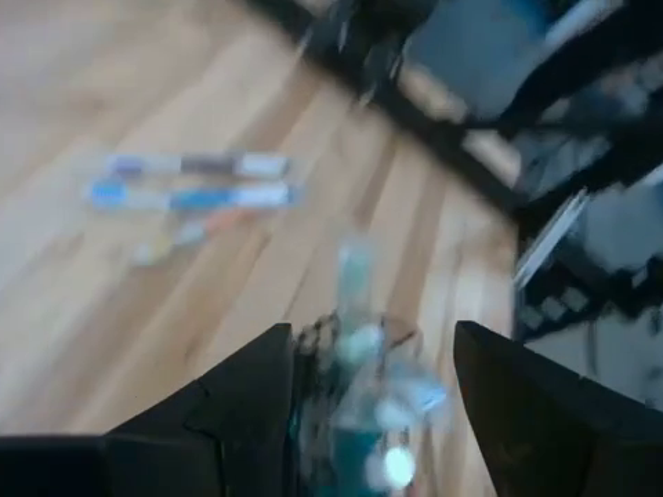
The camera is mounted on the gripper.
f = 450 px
Question: Depth estimate for point (127, 170), please. Report lengths in mm. Tell me briefly.
Answer: Depth: 370 mm.

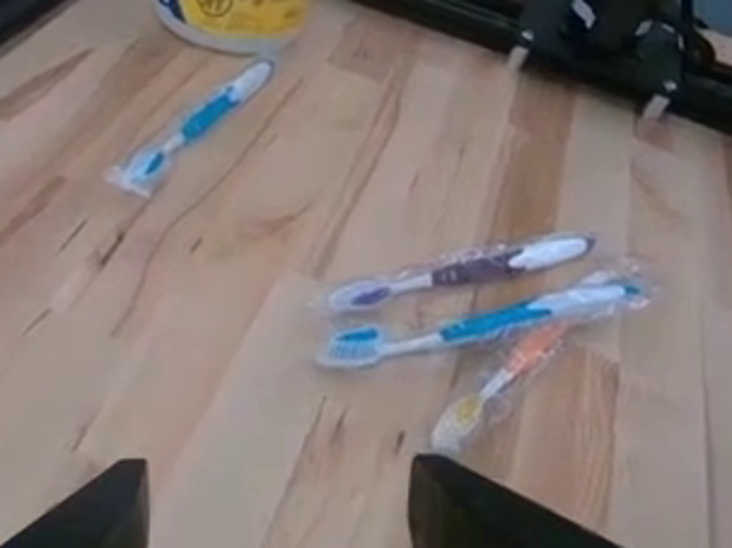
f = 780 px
Question: Depth estimate for point (682, 334), please. Report lengths in mm. Tell me briefly.
Answer: Depth: 457 mm.

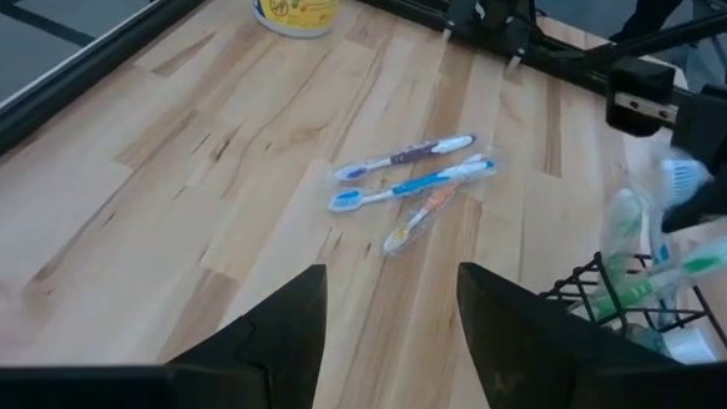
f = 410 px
Question: Depth estimate for point (394, 292), please. Report lengths in mm. Tell me briefly.
Answer: Depth: 333 mm.

